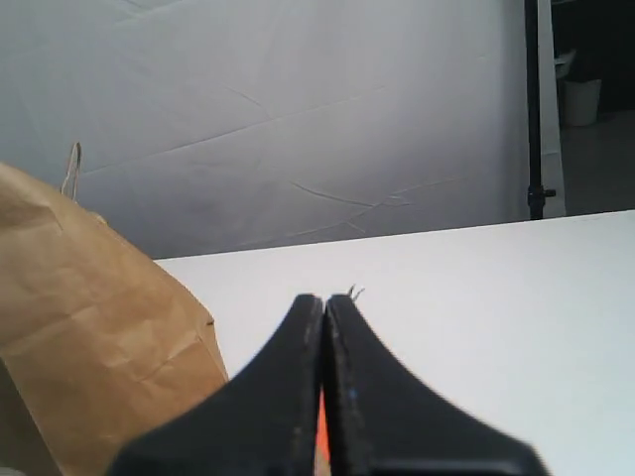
| the spot at pixel (383, 184) z distance from camera | 38.7 inches. |
| camera proximity the spot at pixel (604, 134) vs the spot at pixel (244, 434) | The spot at pixel (244, 434). |
| true distance the spot at pixel (118, 210) to the spot at pixel (112, 274) | 29.6 inches. |
| the spot at pixel (340, 24) depth (from camera) | 34.3 inches. |
| d(the spot at pixel (383, 184), the spot at pixel (340, 24)) | 12.3 inches. |
| the spot at pixel (604, 134) to the spot at pixel (244, 434) dist | 134.9 inches. |
| camera range to the spot at pixel (118, 210) | 43.6 inches. |
| range to the spot at pixel (312, 218) | 41.0 inches. |
